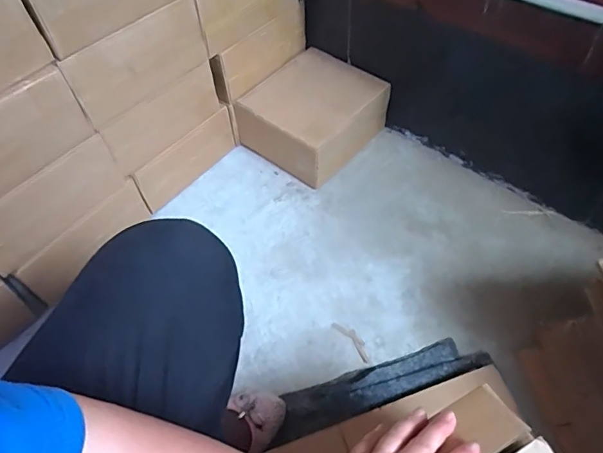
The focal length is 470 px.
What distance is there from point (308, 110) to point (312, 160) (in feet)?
0.373

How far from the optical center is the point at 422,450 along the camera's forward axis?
1.396 feet

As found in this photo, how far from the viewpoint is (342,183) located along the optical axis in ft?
3.392

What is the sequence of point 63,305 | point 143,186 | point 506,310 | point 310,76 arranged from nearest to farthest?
1. point 63,305
2. point 506,310
3. point 143,186
4. point 310,76

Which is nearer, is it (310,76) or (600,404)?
(600,404)

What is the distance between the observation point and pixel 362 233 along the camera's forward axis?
3.144 feet

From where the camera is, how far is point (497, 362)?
2.574 feet

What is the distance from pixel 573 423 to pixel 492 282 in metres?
0.254

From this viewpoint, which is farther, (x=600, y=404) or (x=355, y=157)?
(x=355, y=157)

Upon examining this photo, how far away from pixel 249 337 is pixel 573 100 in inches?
28.50

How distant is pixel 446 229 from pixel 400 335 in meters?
0.254

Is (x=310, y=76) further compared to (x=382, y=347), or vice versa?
(x=310, y=76)

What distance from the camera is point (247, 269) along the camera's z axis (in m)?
0.927

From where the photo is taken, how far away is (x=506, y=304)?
83.6 cm

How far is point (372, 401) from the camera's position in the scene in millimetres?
725

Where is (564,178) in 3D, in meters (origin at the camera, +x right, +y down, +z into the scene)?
(0.518, -0.095, 0.931)

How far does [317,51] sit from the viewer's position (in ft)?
3.602

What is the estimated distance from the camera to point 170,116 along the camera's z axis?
911mm

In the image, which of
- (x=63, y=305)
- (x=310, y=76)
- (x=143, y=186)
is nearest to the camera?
(x=63, y=305)

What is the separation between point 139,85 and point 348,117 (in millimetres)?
414

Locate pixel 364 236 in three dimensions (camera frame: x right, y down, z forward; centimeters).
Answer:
(12.8, 2.0, 95.6)

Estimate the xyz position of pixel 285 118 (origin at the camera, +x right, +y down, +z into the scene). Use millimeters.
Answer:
(-35, -228, 993)

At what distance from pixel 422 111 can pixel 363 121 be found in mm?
143
